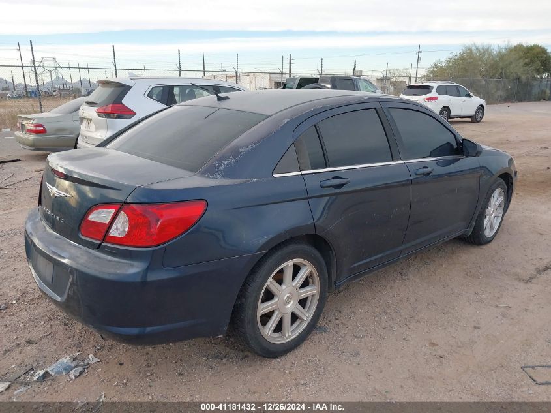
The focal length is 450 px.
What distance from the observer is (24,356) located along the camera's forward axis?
2828 mm

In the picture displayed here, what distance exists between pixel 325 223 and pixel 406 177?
97 centimetres

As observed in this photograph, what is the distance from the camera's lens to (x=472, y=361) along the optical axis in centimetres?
287

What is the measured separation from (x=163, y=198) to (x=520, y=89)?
42151mm

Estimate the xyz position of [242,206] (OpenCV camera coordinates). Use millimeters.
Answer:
(-180, 0, 2479)

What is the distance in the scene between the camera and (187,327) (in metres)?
2.44

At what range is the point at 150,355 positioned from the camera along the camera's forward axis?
9.44 ft

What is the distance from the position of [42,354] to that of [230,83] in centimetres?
651

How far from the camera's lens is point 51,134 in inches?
358

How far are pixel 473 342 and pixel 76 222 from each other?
2.66 meters

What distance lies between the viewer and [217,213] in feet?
7.85

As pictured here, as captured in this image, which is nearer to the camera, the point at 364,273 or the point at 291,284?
the point at 291,284

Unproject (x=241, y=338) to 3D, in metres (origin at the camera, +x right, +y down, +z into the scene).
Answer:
(-0.20, 0.79, 2.69)

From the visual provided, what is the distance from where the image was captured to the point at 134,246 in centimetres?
227

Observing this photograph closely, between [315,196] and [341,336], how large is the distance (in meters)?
1.04

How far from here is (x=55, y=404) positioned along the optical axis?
2430 mm

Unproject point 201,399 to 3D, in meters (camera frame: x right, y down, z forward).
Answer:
(-0.41, 1.07, 2.49)

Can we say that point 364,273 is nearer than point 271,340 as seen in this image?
No

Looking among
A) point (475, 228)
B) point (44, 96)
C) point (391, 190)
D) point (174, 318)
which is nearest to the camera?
point (174, 318)

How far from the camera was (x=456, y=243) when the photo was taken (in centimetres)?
484

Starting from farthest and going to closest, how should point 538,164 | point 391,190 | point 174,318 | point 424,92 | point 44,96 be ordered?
point 44,96 > point 424,92 > point 538,164 > point 391,190 > point 174,318

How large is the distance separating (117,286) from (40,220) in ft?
3.44

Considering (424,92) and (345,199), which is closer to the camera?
(345,199)
